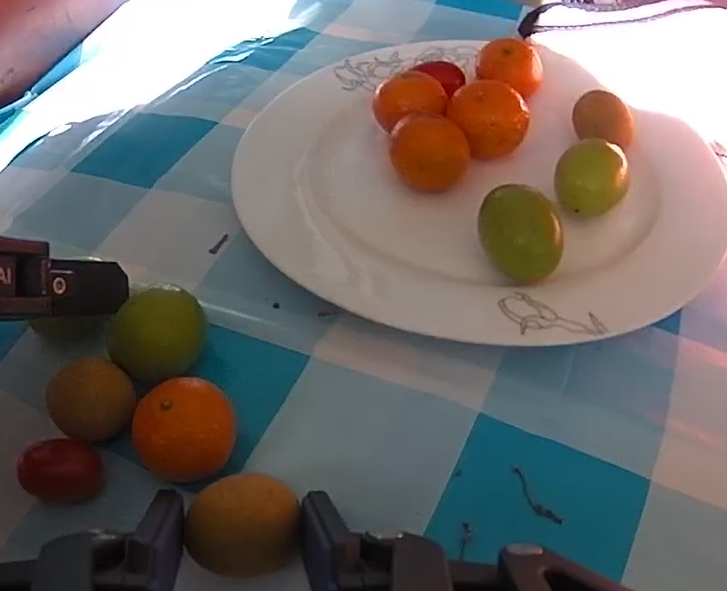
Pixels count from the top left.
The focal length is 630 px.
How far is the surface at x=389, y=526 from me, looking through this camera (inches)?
~6.5 inches
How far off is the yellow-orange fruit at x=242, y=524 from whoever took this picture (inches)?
~4.9 inches
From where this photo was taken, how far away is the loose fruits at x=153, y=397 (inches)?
~6.7 inches
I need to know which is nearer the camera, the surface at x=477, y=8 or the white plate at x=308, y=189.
the white plate at x=308, y=189
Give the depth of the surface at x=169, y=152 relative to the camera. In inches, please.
~11.6 inches
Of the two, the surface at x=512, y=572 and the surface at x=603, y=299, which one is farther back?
the surface at x=603, y=299
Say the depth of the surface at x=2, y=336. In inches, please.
~8.8 inches
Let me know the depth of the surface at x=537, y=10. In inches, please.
~14.6 inches
